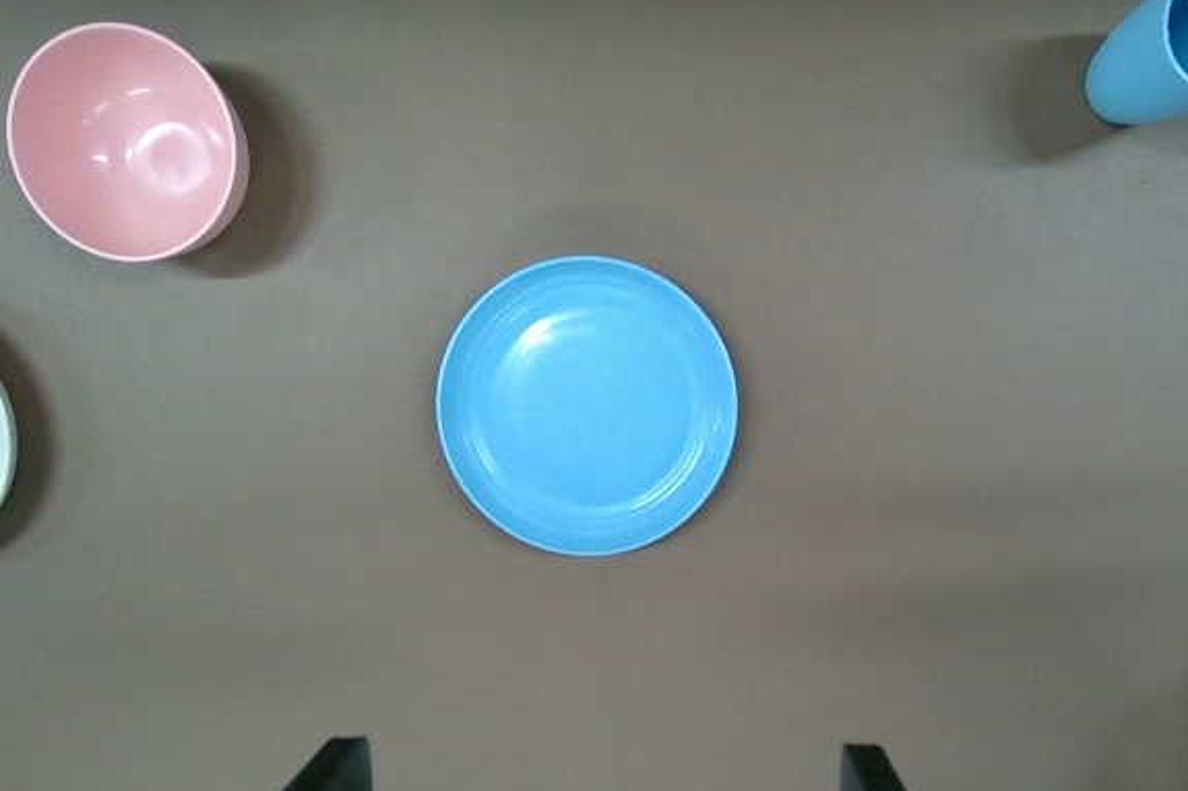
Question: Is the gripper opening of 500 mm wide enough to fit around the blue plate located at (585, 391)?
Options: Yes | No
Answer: Yes

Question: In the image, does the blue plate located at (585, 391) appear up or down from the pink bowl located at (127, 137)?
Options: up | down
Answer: down

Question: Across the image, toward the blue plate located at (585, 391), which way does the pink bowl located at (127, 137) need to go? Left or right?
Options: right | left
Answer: right

